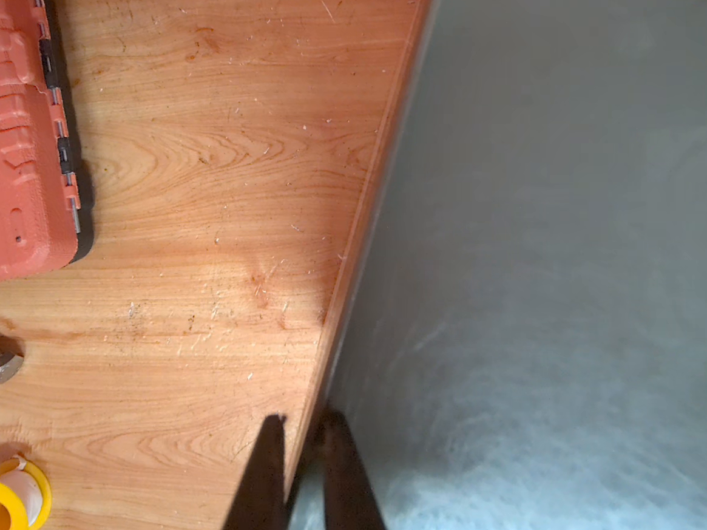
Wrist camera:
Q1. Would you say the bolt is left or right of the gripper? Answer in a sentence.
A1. For the bolt, it's left.

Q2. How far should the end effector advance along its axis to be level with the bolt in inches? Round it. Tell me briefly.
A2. Roughly 7 inches ahead of the tips.

